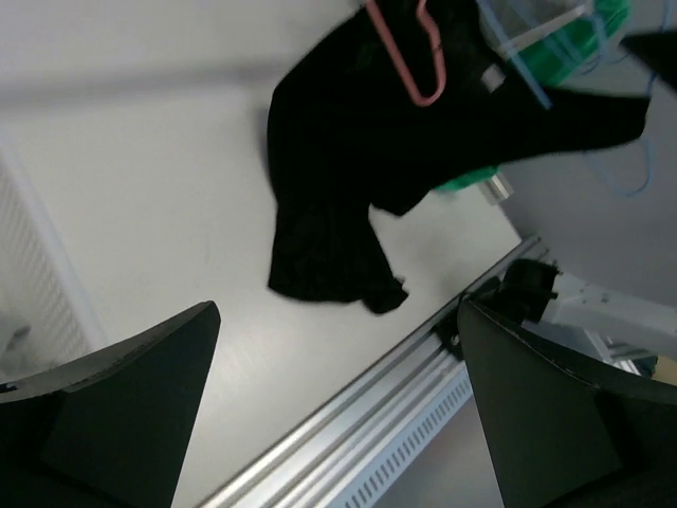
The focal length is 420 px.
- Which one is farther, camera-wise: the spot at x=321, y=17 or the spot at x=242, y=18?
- the spot at x=321, y=17
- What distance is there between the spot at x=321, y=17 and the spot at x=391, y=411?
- 29.1 inches
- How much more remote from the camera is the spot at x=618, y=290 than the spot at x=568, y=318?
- 10.0 inches
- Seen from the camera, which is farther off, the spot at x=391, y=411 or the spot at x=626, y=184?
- the spot at x=626, y=184
